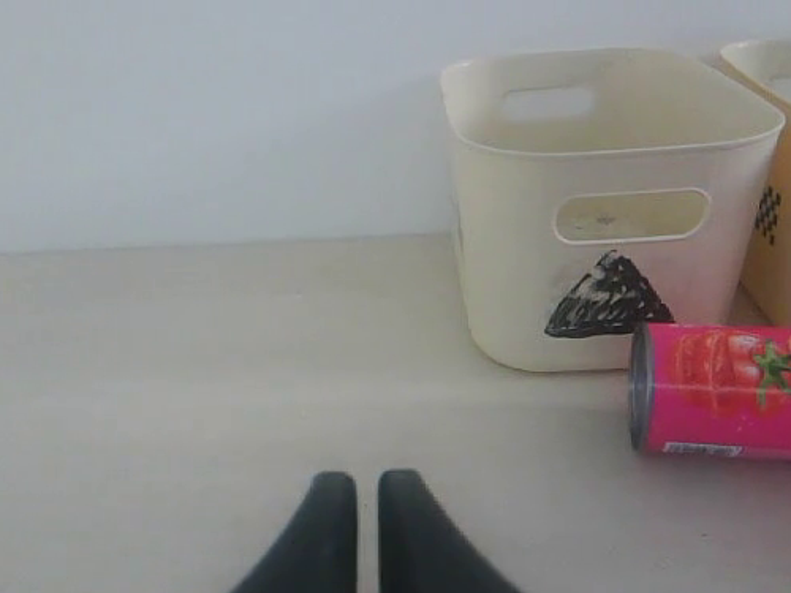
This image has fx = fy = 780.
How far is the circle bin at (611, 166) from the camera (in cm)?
42.4
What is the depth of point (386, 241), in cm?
68.9
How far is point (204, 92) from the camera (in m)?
0.639
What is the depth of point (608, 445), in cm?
42.6
